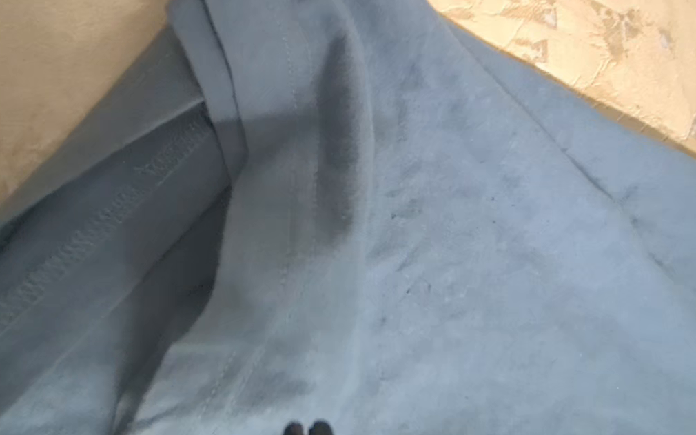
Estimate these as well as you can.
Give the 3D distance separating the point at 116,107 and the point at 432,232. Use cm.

approx 10.8 cm

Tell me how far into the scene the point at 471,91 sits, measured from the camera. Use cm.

16.5 cm from the camera.

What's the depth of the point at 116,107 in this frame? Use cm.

12.2 cm.

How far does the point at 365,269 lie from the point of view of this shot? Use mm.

Estimated at 154 mm.

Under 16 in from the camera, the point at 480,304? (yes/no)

Yes

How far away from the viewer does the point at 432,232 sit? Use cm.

16.6 cm or so.

